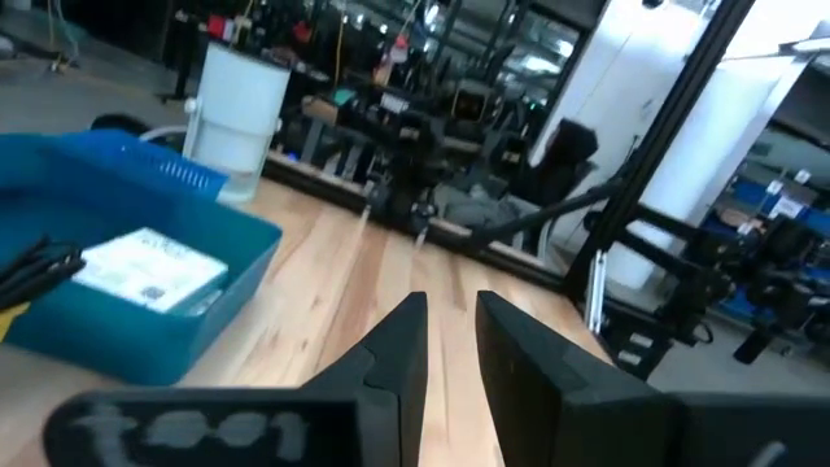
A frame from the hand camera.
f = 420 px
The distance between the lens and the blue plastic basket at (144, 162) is 50 centimetres.
